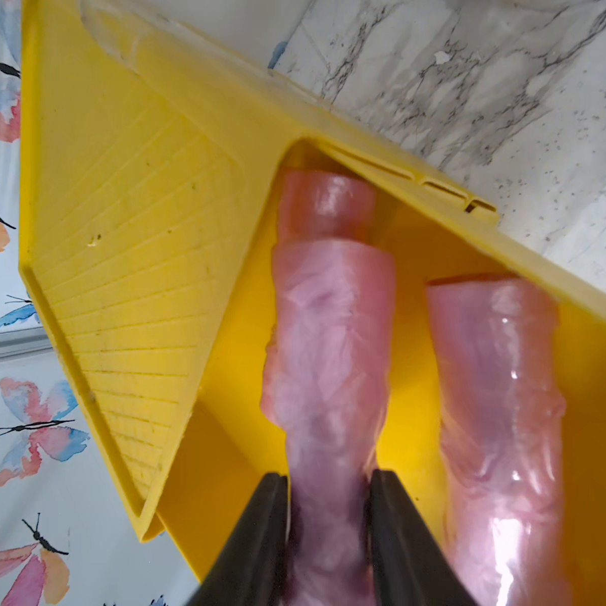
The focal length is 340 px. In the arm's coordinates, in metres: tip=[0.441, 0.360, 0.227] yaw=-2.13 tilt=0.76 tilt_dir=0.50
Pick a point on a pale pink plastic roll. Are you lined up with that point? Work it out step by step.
Pale pink plastic roll: pixel (493, 318)
Going straight down, the gripper lands at: (321, 494)
Error right in the image: about 0.033 m
Error up in the image: about 0.047 m
Image right, in the arm's axes = (cos(yaw), sin(yaw)) = (cos(-2.13), sin(-2.13)) = (-0.531, -0.848)
Image up, in the arm's axes = (-sin(yaw), cos(yaw)) = (0.848, -0.531)
Move = error right * image right + error up * image up = 0.033 * (-0.531, -0.848) + 0.047 * (0.848, -0.531) = (0.022, -0.053) m
Goal = tip + move = (0.441, 0.360) + (0.022, -0.053) = (0.463, 0.307) m
Length of the move = sqrt(0.022^2 + (-0.053)^2) = 0.057 m
Lined up (within 0.02 m)? 0.057 >= 0.02, so no
